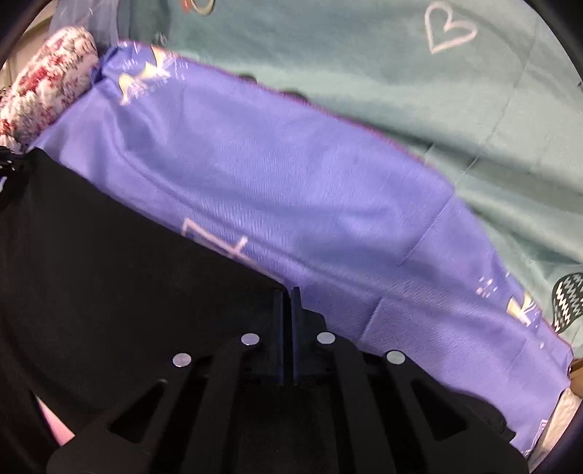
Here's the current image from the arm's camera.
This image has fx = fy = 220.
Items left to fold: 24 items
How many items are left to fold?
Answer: 24 items
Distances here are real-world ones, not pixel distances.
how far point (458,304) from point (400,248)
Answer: ~5 cm
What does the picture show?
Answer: A black gripper reaches over black fabric and a patterned purple cloth, with a pale green cloth bearing a heart outline behind them.
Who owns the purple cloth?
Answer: Can't tell from the photo.
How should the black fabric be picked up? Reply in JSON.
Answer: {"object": "black fabric", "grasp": "pinch a raised fold or edge", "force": "gentle but firm", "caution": "avoid catching the purple cloth underneath"}
